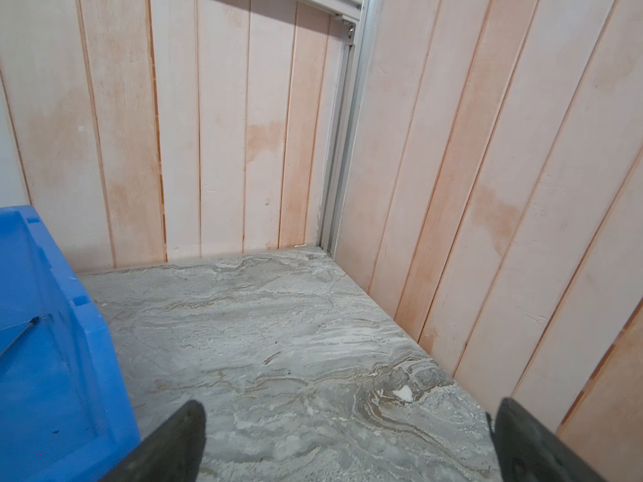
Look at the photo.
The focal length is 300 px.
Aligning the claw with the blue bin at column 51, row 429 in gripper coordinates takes 8.8 inches to the left and 5.2 inches down.
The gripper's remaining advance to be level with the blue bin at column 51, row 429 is 3.3 inches.
